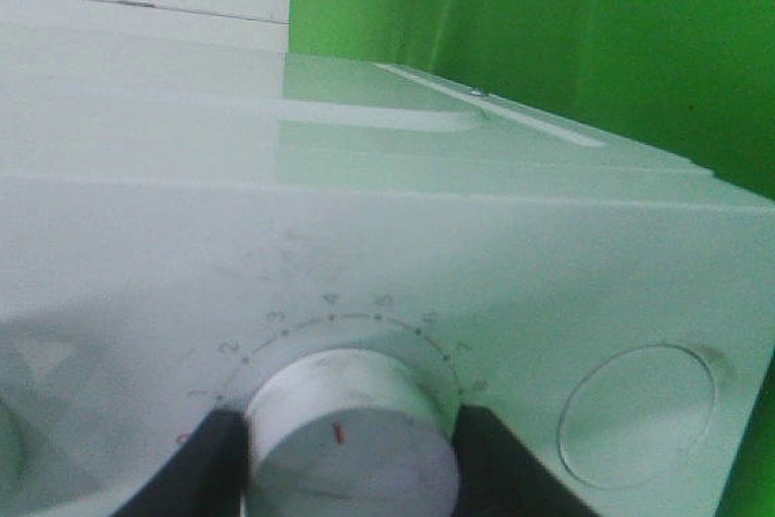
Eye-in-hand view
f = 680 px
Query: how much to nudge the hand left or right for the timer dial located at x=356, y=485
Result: right by 0.2 cm
